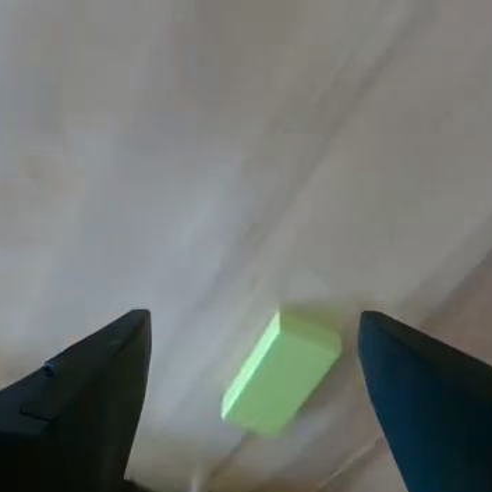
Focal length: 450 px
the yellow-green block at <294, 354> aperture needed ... 0.033 m
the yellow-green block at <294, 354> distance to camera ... 0.197 m
